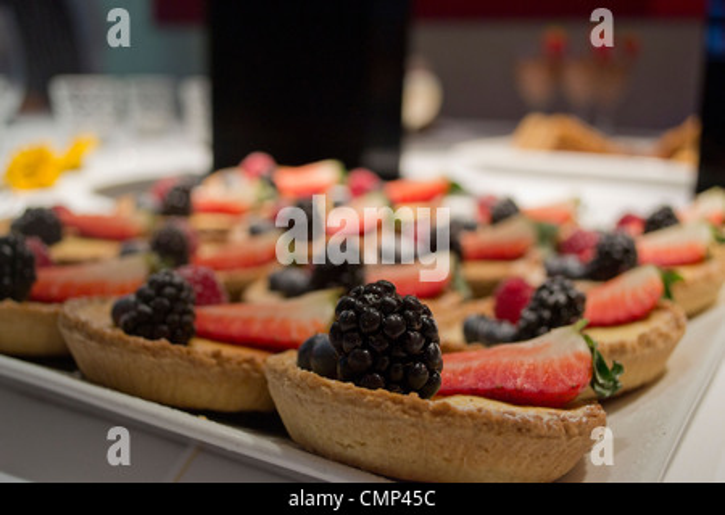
In terms of distance to the camera, which is greater: the raspberry located at (203,285) or the fruit tart located at (434,398)?
Options: the fruit tart | the raspberry
the raspberry
Let me know the depth of the blackberry located at (387,341).
Options: 0.268 m | 0.408 m
0.268 m
Guess how far the surface at (632,298) is from the lens.
Options: 0.499 m | 0.353 m | 0.251 m
0.353 m
Tell me the distance between the camera and the golden pastry crust located at (427,432).
Options: 0.268 m | 0.161 m | 0.096 m
0.268 m
What's the range from the camera to the red strawberry located at (522,370)?
Options: 0.285 m | 0.161 m | 0.505 m | 0.893 m
0.285 m
Estimate depth: the surface at (258,327).
Options: 0.327 m | 0.172 m
0.327 m
Distance, the fruit tart located at (434,398) to the blackberry located at (387,341)?
Options: 0.014 m | 0.025 m
0.025 m
